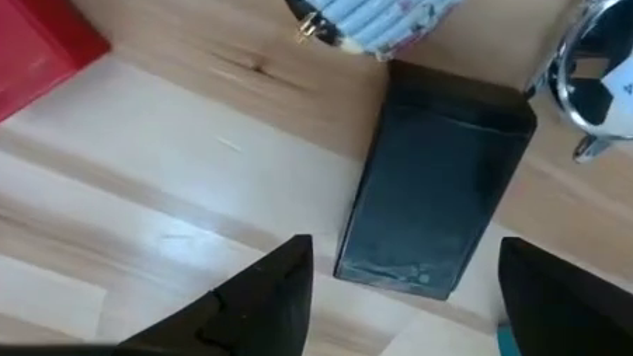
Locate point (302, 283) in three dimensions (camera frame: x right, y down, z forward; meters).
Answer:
(-0.003, 0.021, 0.093)

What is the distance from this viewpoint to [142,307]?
172 mm

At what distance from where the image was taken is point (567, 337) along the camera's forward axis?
2.85 inches

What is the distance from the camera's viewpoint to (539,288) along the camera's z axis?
82 millimetres

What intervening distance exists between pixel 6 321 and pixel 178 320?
0.156 metres

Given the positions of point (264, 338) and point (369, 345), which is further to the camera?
point (369, 345)

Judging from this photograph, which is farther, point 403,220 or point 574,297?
point 403,220

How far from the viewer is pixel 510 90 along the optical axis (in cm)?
10.7

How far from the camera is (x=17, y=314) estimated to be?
0.598 feet

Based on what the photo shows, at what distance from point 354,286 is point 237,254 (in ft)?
0.130

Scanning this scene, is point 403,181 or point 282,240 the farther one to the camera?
point 282,240

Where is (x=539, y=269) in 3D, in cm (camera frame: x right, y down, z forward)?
(4.2, 1.7, 8.2)

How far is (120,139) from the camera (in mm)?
132

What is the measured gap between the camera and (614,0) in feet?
0.284

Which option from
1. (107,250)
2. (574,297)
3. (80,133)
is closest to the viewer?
(574,297)

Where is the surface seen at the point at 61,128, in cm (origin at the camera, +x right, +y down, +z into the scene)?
(-6.9, -1.4, 13.3)

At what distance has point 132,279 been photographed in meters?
0.164

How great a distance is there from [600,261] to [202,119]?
126 millimetres

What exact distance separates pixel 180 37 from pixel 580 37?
0.299 feet

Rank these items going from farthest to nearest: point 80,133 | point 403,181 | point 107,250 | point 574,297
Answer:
point 107,250, point 80,133, point 403,181, point 574,297

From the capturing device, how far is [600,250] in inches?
5.19

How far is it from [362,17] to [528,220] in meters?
0.083
